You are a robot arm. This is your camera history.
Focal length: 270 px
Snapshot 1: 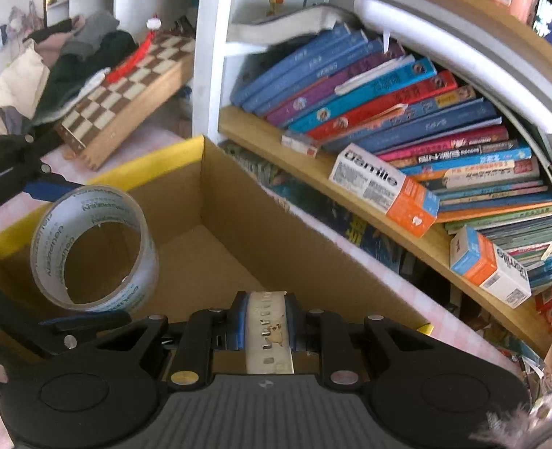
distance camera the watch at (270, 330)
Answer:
10.1 cm.
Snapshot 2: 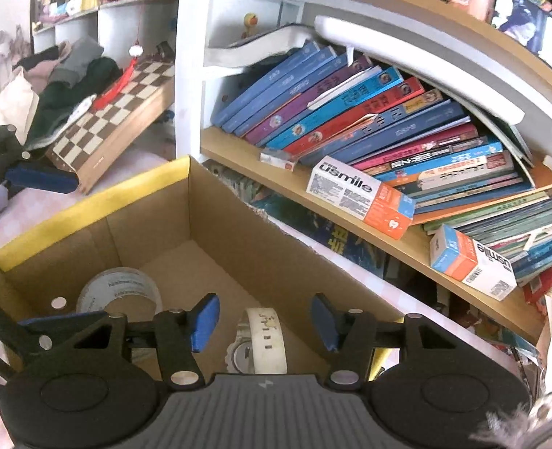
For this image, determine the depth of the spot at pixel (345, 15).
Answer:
The spot at pixel (345, 15) sits about 38.9 cm away.
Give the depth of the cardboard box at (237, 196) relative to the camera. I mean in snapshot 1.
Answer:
It's about 23.1 cm away.
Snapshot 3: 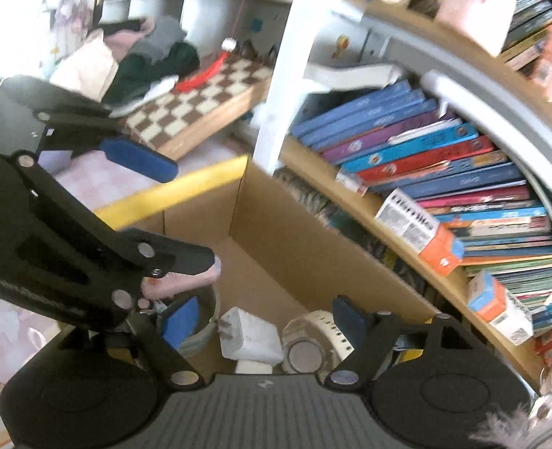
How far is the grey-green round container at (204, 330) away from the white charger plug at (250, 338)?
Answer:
Straight line: 3.9 cm.
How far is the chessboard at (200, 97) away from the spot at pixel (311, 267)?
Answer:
Around 33.4 cm.
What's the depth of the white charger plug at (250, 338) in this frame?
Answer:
Around 20.6 cm.
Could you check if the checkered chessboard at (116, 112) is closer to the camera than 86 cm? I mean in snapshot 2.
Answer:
Yes
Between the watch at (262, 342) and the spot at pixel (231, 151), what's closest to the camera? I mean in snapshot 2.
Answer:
The watch at (262, 342) is closer.
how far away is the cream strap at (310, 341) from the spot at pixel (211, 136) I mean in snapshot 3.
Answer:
Somewhere around 42.5 cm.
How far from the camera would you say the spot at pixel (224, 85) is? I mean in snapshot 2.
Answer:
Its depth is about 41.3 cm.
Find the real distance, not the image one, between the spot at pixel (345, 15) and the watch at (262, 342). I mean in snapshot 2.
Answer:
Best guess: 54.1 cm.
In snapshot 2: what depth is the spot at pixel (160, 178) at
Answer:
The depth is 23.4 cm.
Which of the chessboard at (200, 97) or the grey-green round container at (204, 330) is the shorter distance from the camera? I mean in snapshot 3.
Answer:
That would be the grey-green round container.
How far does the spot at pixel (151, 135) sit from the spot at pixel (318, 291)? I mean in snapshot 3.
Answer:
It's about 33.0 cm.
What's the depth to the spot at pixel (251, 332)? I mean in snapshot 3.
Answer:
Roughly 21.1 cm from the viewpoint.
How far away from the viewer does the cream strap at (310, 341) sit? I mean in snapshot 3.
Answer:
22.7 cm.
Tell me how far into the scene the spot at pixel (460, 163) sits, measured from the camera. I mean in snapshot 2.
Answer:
28.5 cm or so.
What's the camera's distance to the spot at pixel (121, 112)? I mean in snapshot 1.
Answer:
Maybe 31.7 cm.
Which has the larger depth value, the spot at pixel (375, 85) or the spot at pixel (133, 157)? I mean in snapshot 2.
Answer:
The farther one is the spot at pixel (133, 157).
